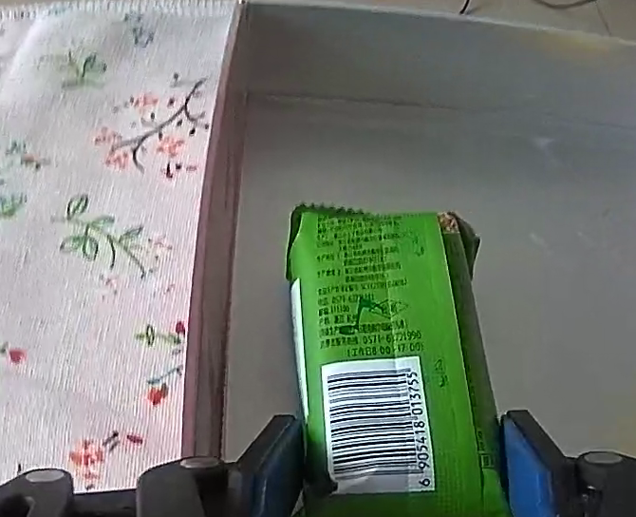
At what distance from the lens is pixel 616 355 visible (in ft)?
0.706

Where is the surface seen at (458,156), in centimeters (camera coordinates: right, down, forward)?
(5.3, -3.9, 26.4)

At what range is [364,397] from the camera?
14.3 centimetres

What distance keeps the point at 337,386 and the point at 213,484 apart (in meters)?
0.048

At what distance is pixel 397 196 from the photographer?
24.9cm

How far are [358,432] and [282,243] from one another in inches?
3.94

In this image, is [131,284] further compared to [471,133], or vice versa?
[471,133]

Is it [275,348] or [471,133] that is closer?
[275,348]

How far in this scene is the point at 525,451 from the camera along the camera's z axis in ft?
0.384

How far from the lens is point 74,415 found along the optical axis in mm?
189

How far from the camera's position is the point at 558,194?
0.258 metres

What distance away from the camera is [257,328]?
0.209m

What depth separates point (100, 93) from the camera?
0.894ft

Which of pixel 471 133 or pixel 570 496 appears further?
pixel 471 133

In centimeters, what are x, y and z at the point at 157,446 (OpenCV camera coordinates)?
(-4.5, 5.1, 18.6)

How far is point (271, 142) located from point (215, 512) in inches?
6.99

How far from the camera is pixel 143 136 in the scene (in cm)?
25.9

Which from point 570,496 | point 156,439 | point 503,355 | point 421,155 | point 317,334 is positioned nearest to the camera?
point 570,496

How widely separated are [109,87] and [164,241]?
0.086 m

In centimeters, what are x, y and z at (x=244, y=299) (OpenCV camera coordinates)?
(-2.2, 1.2, 21.5)

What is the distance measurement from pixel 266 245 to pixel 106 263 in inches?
2.06

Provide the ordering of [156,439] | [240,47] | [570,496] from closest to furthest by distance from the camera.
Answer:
1. [570,496]
2. [156,439]
3. [240,47]

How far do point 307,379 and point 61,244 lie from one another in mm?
117
